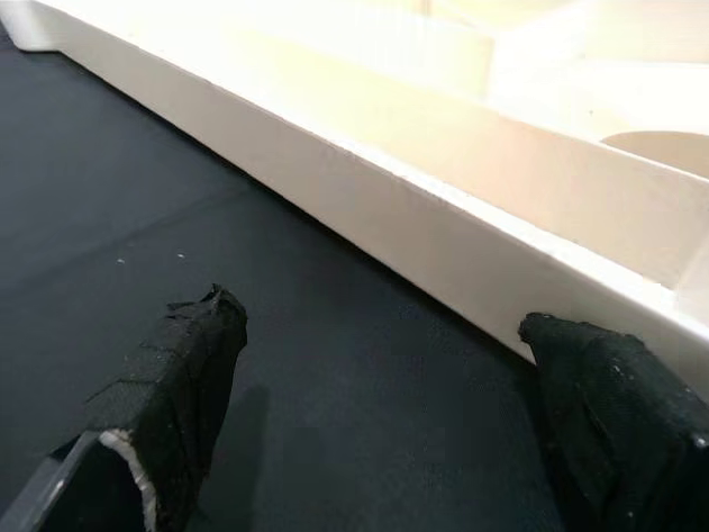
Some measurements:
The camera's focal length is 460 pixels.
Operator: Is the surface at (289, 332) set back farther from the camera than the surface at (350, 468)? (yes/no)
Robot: Yes.
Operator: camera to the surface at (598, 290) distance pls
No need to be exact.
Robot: 85 mm.
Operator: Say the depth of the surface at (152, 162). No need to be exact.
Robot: 230 mm.
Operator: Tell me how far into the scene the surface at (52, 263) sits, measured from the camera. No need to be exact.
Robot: 177 mm.
